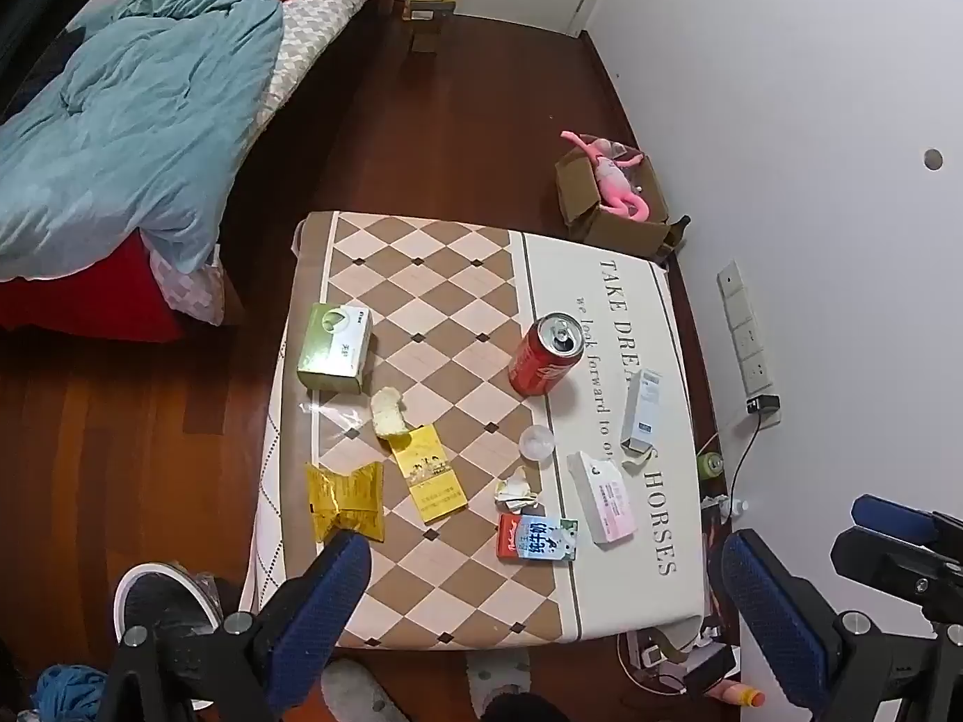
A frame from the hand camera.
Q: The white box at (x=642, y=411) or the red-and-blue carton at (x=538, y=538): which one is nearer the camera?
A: the red-and-blue carton
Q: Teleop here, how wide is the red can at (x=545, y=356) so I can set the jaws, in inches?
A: approximately 2.4 inches
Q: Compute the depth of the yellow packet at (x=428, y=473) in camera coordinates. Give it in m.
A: approximately 0.451 meters
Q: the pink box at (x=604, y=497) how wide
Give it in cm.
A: approximately 5.7 centimeters
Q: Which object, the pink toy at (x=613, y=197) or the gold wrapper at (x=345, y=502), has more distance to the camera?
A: the pink toy
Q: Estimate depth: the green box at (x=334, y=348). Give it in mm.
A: approximately 411 millimeters
